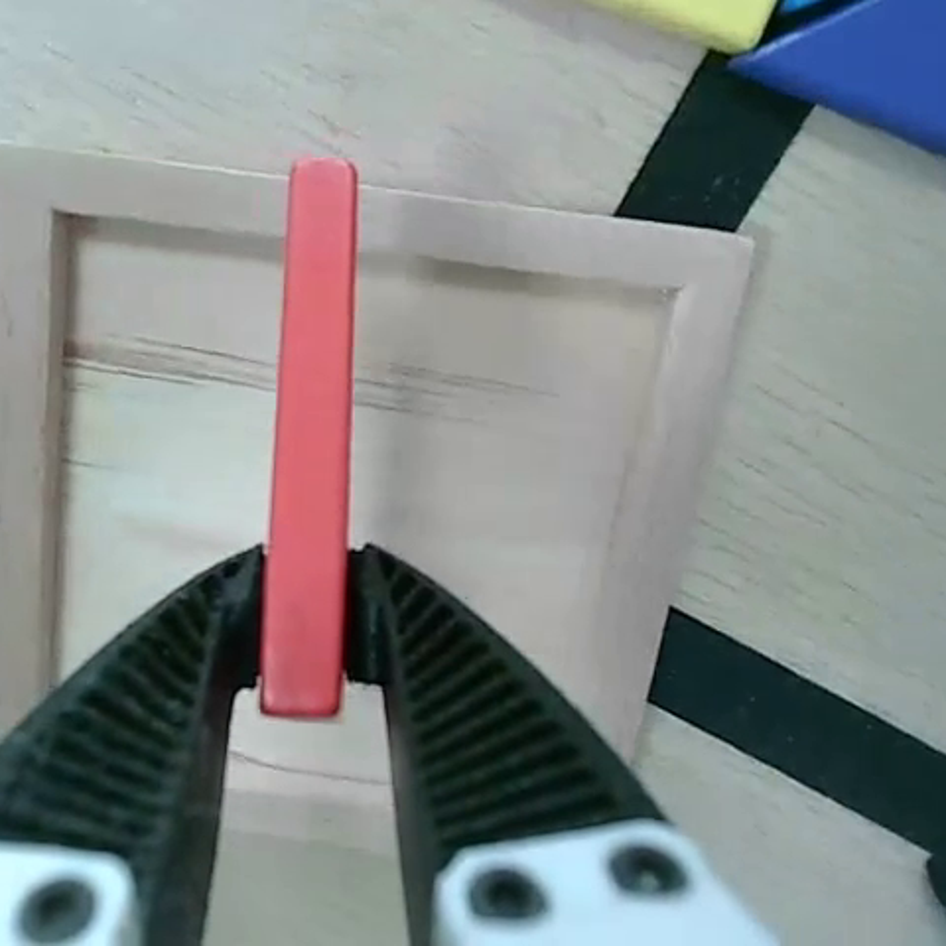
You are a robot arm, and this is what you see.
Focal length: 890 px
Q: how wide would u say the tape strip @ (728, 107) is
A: 0.018 m.
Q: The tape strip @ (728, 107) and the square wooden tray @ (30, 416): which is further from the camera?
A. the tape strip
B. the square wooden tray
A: B. the square wooden tray
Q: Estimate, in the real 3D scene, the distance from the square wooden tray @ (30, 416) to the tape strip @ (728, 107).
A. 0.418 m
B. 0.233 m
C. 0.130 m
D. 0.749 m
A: C. 0.130 m
